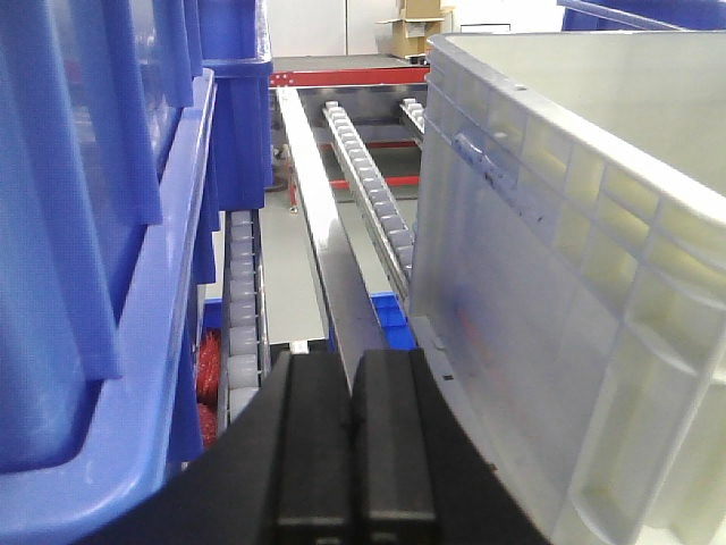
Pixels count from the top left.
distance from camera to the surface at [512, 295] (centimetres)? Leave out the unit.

29.0

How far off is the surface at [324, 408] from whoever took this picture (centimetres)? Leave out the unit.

9.9

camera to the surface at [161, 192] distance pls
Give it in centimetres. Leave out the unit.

29.3

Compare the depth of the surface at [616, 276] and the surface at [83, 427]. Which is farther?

surface at [616, 276]

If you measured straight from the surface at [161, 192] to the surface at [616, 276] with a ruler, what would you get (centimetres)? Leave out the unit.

21.8

